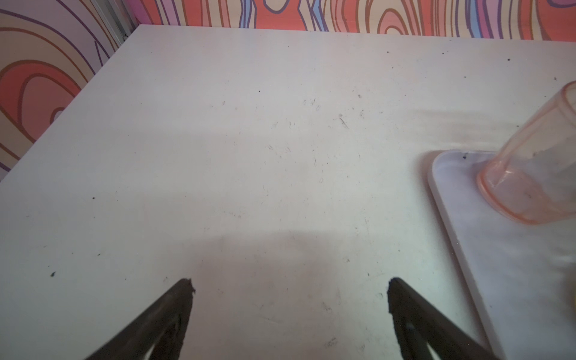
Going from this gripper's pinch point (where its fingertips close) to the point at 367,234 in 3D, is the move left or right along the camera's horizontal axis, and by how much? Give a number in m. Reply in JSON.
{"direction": "right", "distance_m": 0.061}

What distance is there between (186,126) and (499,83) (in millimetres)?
410

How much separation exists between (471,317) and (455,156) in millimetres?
129

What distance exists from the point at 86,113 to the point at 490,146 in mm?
440

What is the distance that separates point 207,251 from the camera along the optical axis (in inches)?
5.78

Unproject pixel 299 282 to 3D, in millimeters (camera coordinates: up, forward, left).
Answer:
(-67, 138, -7)

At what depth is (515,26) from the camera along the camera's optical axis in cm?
36.5

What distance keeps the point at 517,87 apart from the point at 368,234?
0.316m

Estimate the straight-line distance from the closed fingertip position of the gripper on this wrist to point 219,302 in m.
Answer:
0.062

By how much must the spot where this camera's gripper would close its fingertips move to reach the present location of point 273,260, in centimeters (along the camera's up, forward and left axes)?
(-0.5, 4.9, 1.1)

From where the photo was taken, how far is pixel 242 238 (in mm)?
153

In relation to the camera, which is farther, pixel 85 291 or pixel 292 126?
pixel 292 126

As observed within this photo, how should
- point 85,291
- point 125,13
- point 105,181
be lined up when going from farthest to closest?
point 125,13 > point 105,181 > point 85,291

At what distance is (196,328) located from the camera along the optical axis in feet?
0.402

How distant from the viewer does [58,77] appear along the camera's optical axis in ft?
0.755

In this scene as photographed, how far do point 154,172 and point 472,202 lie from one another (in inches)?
11.04

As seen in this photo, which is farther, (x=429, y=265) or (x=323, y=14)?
(x=323, y=14)

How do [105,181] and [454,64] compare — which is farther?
[454,64]

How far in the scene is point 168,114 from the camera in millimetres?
225

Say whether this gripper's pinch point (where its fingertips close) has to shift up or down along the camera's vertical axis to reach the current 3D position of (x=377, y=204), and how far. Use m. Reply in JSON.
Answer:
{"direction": "up", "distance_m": 0.029}

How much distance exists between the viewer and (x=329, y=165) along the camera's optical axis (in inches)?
7.51

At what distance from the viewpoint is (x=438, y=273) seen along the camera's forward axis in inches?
5.58

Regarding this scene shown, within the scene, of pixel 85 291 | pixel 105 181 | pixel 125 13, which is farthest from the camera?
pixel 125 13

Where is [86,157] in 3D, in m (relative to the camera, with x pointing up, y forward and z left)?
(0.017, 0.191, 0.193)

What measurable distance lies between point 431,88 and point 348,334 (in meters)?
0.286

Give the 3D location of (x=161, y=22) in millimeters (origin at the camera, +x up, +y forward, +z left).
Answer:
(250, 347, 221)

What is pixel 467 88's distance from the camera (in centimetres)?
26.7
